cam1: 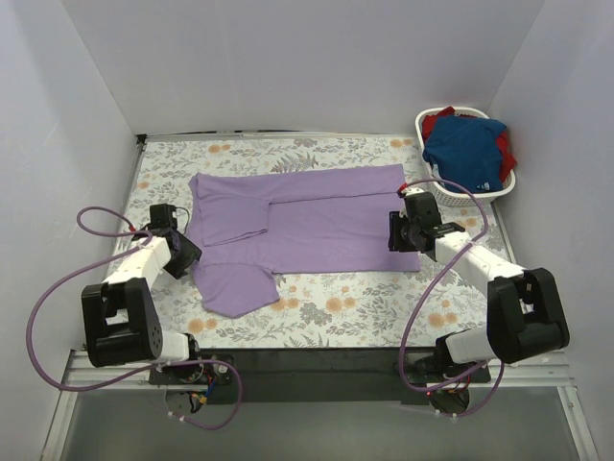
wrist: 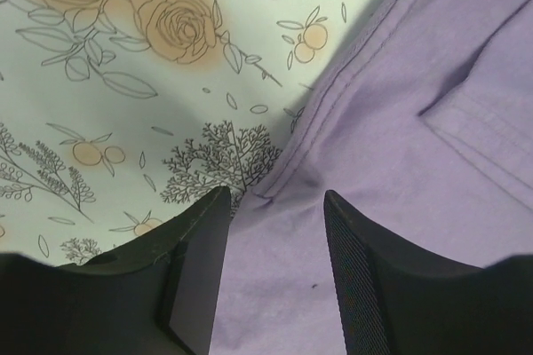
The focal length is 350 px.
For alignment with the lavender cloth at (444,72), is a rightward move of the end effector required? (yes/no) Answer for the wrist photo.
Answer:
Yes.
